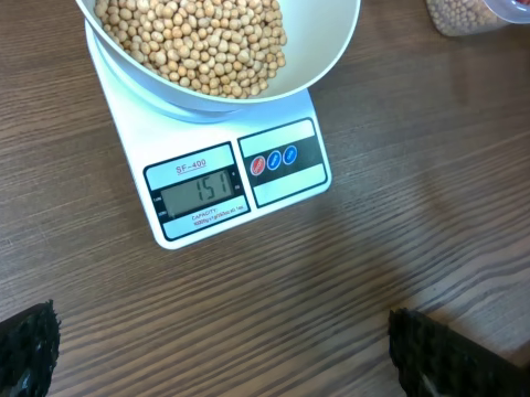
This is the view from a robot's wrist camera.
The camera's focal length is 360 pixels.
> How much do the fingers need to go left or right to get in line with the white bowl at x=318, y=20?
right 0.056 meters
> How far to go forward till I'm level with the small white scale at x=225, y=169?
0.176 meters
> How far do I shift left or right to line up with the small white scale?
left 0.005 meters
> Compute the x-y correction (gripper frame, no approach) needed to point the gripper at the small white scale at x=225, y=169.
left 0.005 meters, down 0.024 meters
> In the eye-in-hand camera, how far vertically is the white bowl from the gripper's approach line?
up 0.075 meters
